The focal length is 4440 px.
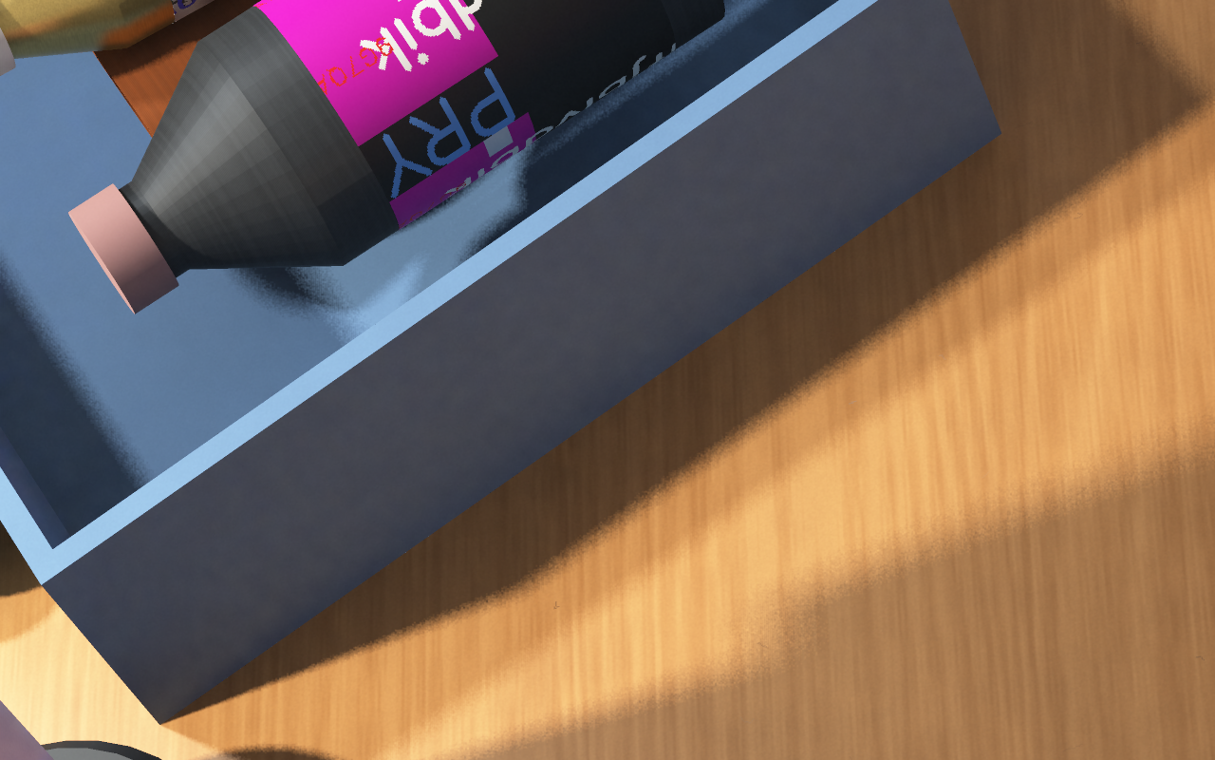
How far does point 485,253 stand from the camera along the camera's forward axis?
1.06 metres

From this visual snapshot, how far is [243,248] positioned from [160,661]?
0.10 metres

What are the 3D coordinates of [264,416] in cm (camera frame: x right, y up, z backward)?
(-8.2, -0.9, -105.9)

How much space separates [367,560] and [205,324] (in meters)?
0.10

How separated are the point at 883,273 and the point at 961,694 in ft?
0.40

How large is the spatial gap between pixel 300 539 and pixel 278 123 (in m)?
0.10

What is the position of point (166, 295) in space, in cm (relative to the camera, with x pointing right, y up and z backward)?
(-11.7, 2.2, -117.9)

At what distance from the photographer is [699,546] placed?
1093 mm

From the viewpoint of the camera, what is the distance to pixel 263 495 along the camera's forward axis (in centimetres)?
107.3

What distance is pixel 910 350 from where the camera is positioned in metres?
1.10

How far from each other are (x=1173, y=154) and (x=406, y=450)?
206 millimetres

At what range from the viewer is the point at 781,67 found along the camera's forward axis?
106.6 cm

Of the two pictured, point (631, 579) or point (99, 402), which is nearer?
point (631, 579)

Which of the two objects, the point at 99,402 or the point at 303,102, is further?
the point at 99,402

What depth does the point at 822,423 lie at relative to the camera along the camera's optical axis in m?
1.10

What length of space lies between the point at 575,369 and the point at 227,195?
0.320ft

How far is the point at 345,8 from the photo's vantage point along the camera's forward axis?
1079 millimetres

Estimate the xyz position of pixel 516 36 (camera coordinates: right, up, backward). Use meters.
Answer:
(-0.022, 0.083, -1.079)

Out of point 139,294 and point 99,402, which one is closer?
point 139,294

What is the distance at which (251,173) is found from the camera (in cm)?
107.5

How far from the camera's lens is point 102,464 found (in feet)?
3.80
